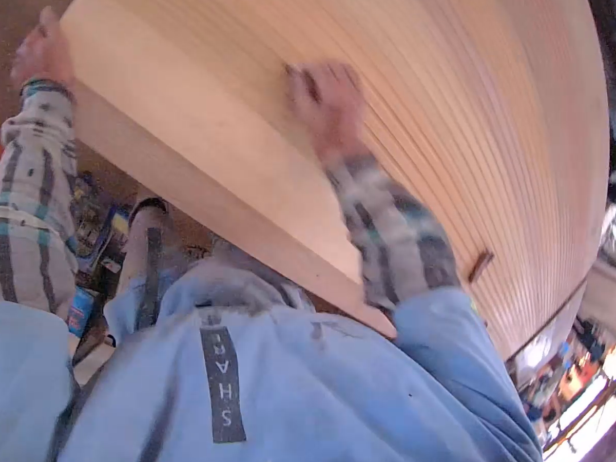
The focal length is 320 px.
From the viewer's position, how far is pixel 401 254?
0.360 meters

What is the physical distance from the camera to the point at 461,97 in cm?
45.8

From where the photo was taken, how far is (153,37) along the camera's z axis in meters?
0.287

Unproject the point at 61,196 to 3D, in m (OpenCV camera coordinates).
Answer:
(-0.234, -0.028, 0.233)

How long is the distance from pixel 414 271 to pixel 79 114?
0.457 meters

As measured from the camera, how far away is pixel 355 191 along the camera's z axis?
14.40 inches

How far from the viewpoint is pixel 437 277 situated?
351mm

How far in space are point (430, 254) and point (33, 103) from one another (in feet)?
1.586

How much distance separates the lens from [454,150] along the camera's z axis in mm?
517

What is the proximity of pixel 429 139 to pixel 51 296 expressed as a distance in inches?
21.67

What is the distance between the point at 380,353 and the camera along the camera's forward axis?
26.4cm

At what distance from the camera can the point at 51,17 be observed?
21.2 centimetres

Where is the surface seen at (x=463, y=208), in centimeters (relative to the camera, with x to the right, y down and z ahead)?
(32.9, -3.9, 60.3)

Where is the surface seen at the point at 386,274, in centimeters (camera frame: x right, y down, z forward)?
(9.4, 5.3, 36.6)

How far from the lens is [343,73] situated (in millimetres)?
336

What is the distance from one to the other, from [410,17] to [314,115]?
0.225 metres

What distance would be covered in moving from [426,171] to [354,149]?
0.214m

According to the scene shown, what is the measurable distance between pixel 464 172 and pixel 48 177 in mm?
642
